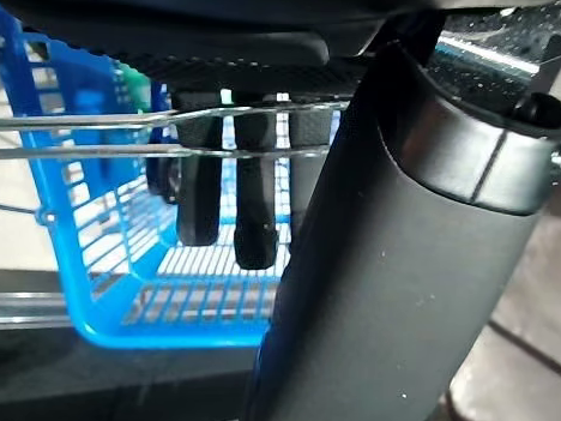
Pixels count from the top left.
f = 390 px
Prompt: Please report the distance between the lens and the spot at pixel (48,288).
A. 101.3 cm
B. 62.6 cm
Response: B

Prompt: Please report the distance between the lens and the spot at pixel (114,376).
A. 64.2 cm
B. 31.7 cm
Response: A

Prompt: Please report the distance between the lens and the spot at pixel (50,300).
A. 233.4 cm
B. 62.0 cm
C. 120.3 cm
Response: B

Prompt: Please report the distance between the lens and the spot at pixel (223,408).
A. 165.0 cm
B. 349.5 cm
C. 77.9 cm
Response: C

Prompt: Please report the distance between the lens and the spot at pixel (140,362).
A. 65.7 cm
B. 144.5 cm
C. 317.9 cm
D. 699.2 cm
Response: A

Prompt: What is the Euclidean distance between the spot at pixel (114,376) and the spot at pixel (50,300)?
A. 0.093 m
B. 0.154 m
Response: B

